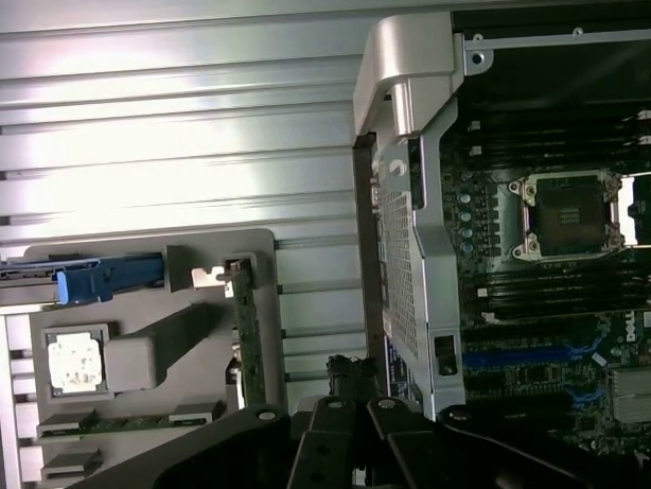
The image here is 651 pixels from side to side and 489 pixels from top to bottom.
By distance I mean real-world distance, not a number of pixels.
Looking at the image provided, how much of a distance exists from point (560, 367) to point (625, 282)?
0.091m

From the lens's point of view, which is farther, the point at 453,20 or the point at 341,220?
the point at 341,220

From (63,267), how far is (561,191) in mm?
367

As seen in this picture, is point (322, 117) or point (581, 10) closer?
point (581, 10)

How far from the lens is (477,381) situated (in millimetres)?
355

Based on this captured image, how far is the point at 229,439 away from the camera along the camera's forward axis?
0.294 ft

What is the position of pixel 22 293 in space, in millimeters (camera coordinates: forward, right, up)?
(216, -158, -25)

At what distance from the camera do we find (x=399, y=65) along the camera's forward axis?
0.204 meters

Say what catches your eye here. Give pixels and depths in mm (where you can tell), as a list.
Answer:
- green motherboard (543, 297): 351 mm
- holder (120, 249)
- gpu (243, 328): 294 mm

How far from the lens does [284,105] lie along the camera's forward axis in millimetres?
368

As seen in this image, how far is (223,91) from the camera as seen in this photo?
1.205 ft

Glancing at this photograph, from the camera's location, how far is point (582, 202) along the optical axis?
1.151ft

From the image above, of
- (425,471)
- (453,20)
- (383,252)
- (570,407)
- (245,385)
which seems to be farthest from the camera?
(570,407)

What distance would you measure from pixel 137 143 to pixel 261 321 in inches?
7.53

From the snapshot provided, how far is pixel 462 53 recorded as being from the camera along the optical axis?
204mm

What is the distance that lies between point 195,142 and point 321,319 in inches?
7.55

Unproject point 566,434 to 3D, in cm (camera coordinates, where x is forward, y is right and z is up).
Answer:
(35.4, 20.9, -16.5)

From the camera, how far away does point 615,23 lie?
204 millimetres
